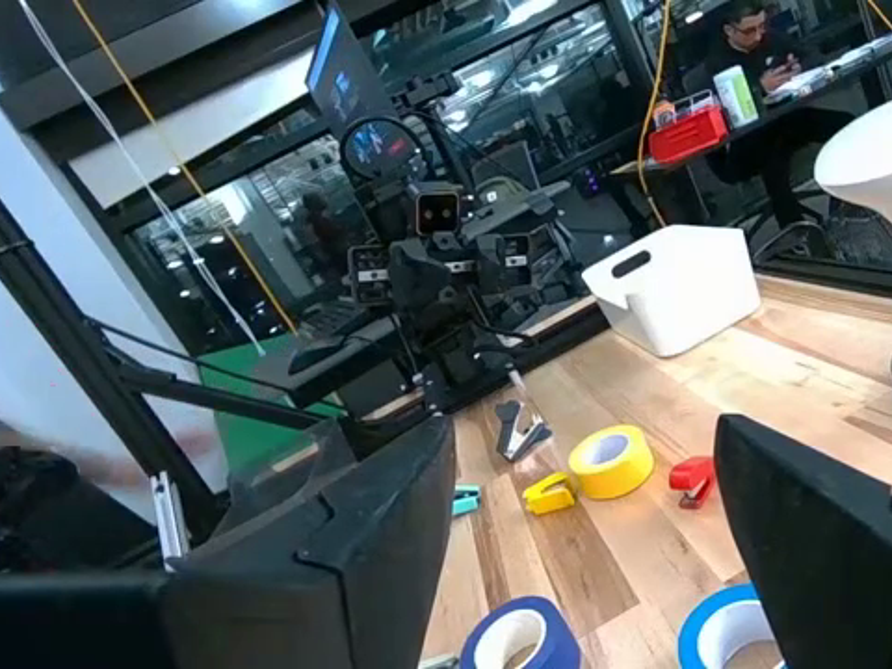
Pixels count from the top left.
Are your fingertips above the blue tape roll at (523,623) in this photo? yes
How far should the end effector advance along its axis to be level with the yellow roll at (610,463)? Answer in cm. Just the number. 27.9
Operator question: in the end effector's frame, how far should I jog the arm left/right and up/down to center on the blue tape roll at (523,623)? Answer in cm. 1.9 left, then 21.0 down
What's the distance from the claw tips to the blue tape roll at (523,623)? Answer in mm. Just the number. 263
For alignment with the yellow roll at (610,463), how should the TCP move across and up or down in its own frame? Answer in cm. 4.2 right, then 18.5 down
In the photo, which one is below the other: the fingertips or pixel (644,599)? pixel (644,599)
